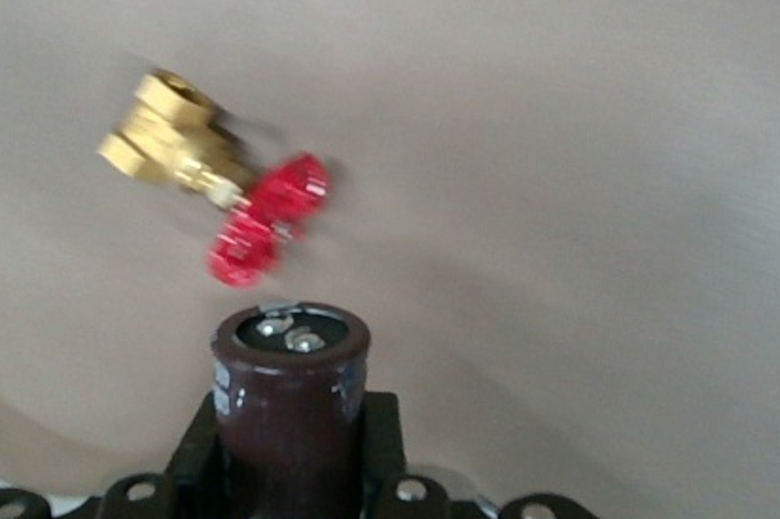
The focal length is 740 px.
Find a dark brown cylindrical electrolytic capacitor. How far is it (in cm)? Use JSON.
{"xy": [292, 358], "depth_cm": 12.6}
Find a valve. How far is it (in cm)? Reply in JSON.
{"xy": [171, 141], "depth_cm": 24.6}
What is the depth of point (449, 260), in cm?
27.4
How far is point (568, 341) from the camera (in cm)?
27.7
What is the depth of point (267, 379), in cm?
12.4
